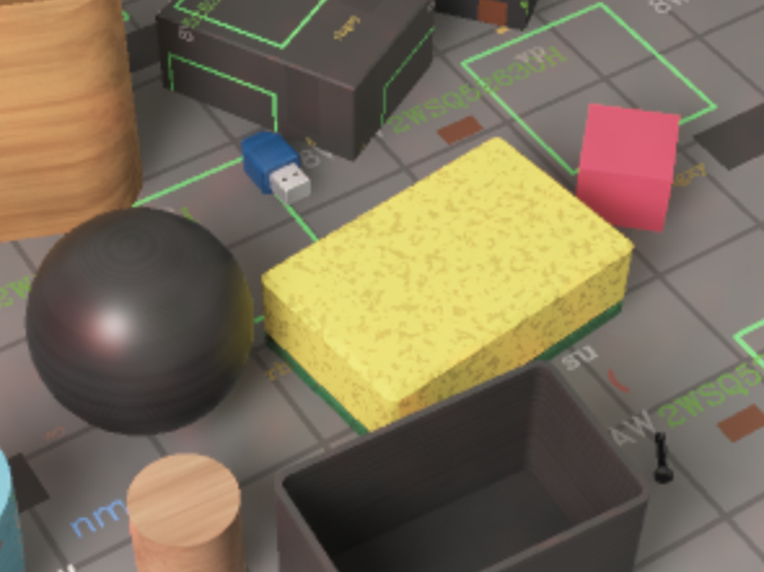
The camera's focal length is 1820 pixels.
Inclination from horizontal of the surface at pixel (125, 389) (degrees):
76
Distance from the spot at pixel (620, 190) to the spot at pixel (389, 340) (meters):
0.109
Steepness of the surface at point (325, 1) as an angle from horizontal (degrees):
0
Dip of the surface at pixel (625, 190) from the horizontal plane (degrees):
90
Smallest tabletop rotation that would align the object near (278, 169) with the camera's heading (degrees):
35
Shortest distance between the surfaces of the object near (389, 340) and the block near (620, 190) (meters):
0.015
